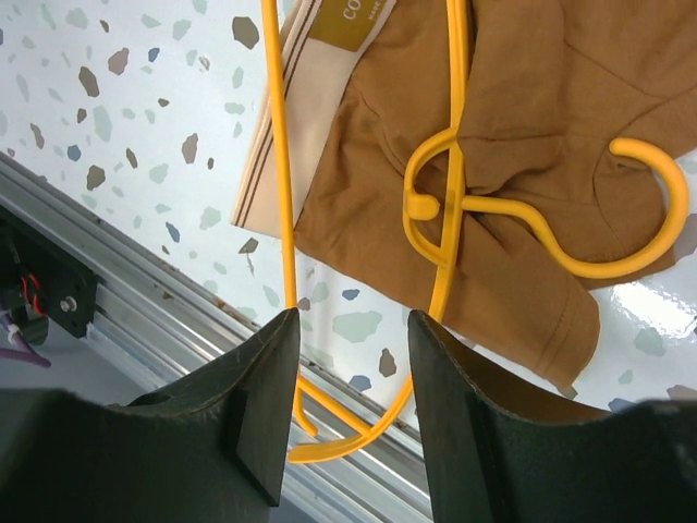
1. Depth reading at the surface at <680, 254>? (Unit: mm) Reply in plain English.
The estimated depth of the surface at <680, 254> from the camera is 180mm.
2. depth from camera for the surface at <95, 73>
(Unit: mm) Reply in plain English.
From the viewpoint of this photo, the surface at <95, 73> is 286mm away.
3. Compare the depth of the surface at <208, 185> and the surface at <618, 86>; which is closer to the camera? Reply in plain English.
Of the surface at <208, 185> and the surface at <618, 86>, the camera is closer to the surface at <618, 86>.
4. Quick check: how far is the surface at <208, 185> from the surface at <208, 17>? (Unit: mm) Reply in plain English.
The Euclidean distance from the surface at <208, 185> to the surface at <208, 17> measures 96mm.
